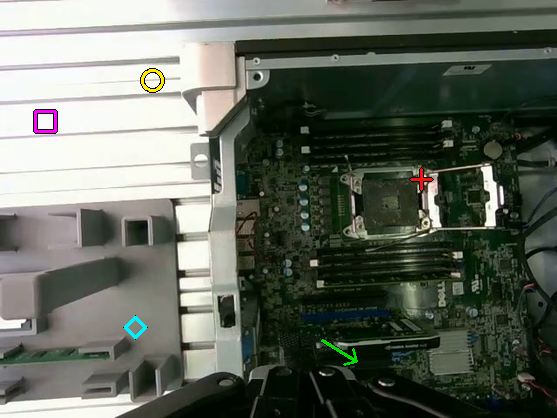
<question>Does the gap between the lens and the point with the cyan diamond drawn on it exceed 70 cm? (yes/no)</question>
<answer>No.</answer>
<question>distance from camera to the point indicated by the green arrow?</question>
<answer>35.3 cm.</answer>
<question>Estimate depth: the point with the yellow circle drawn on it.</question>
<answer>38.6 cm.</answer>
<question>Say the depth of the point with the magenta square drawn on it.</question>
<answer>38.2 cm.</answer>
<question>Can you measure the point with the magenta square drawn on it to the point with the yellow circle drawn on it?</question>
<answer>12.7 cm.</answer>
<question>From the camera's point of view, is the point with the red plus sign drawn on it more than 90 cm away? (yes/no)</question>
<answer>No.</answer>
